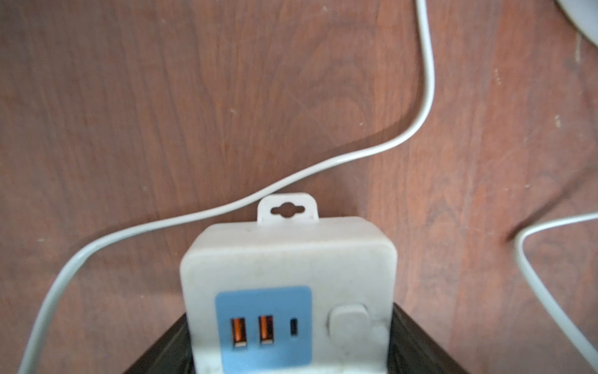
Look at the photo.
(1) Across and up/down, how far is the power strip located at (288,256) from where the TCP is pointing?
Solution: Go 0 centimetres left and 4 centimetres up.
